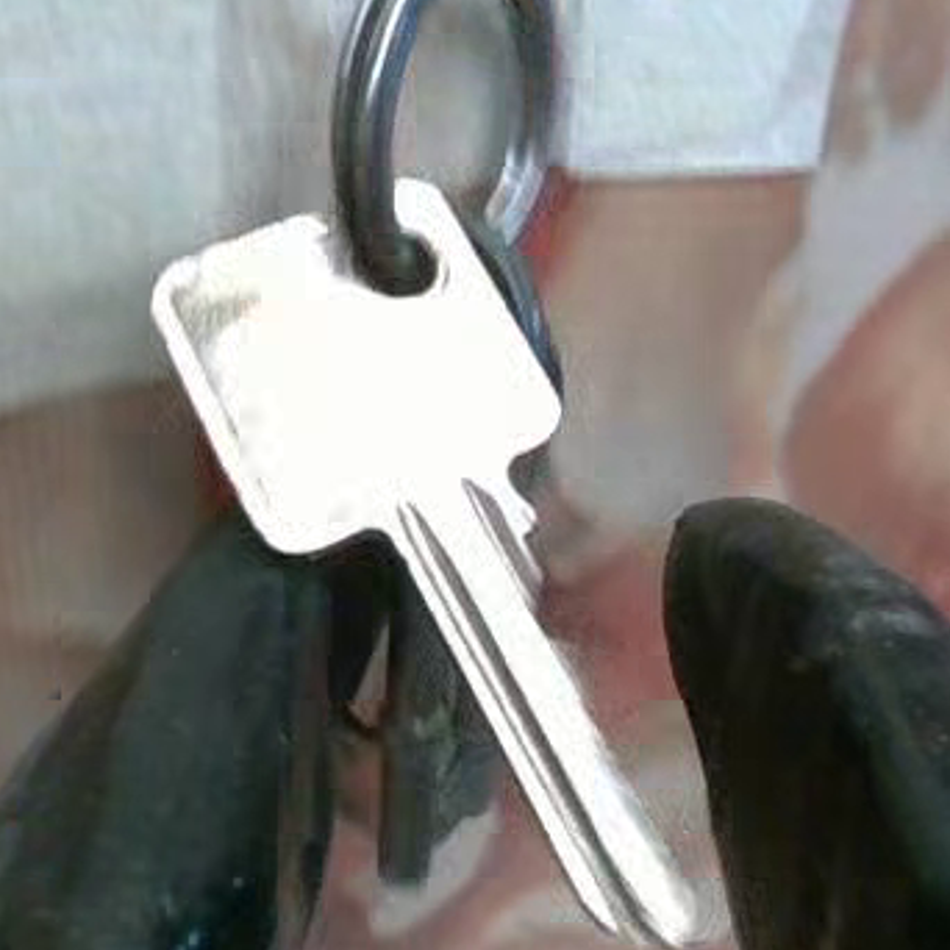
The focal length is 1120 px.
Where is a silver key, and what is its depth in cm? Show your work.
Position in the image: (356, 409)
Opposite edges: (285, 221), (644, 939)
Size in pixels = sqrt((644 - 285)^2 + (939 - 221)^2) = 803 px
True size ≈ 6.3 cm
Depth = focal length * true size / size in pixels = 1120 * 6.3 / 803 = 8.8 cm
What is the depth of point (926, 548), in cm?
18.6
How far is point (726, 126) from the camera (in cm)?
11.3
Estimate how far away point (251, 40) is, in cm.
8.3
